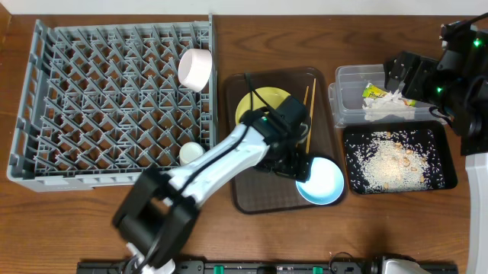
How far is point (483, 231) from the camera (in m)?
0.405
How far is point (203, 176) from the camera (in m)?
0.482
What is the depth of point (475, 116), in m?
0.418
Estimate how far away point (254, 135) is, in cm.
56.4
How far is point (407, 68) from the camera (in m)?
0.565
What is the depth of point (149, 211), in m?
0.487
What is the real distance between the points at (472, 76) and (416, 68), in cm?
9.7
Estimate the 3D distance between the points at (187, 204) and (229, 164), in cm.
9.6
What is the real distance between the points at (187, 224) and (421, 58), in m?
0.434
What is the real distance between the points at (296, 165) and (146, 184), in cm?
36.3
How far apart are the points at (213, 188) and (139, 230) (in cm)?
11.6
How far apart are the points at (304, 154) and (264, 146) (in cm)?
19.3
